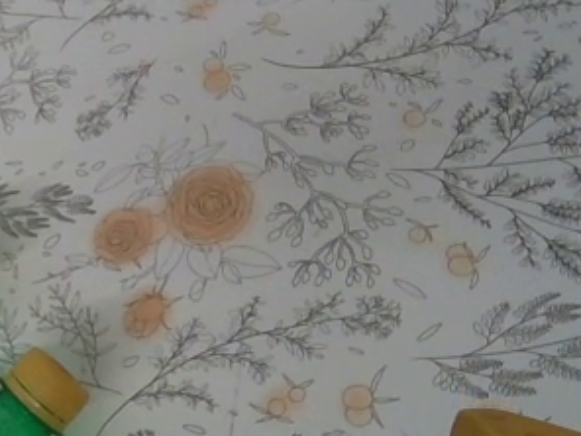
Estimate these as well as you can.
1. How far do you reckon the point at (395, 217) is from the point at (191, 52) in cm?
13.3
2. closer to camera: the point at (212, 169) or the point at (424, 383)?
point at (424, 383)
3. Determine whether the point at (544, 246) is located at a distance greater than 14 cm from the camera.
yes
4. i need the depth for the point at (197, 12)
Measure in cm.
38.9
